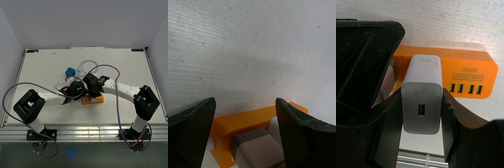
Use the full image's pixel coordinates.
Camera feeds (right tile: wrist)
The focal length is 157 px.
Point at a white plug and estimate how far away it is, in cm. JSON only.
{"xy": [421, 94], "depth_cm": 12.2}
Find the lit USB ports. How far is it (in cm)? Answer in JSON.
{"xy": [470, 89], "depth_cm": 18.1}
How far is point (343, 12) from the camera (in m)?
0.175
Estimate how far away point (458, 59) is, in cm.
16.3
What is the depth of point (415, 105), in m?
0.126
